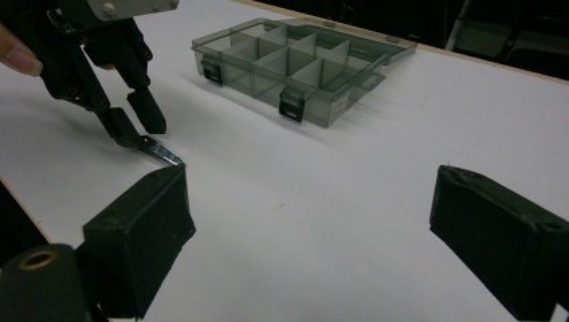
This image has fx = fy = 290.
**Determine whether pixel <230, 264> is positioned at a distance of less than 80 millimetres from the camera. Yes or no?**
no

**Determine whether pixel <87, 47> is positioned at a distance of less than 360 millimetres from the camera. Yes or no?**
yes

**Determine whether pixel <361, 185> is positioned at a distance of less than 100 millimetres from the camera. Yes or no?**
no

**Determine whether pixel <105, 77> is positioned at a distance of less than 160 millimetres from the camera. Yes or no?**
no

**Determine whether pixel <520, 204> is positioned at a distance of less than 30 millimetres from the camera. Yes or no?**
no

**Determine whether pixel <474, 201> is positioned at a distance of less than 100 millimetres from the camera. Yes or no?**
yes

